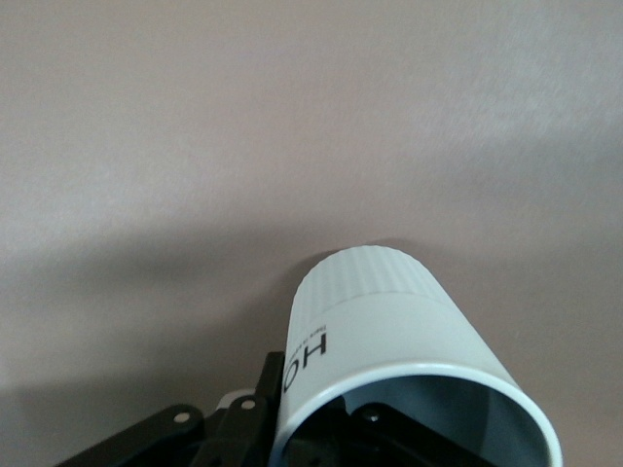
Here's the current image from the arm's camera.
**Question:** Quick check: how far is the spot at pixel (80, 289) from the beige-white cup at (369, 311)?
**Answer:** 18 cm

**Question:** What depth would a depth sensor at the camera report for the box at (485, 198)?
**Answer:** No box in view, so I can't say.

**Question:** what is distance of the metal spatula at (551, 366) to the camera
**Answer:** I don't see a metal spatula.

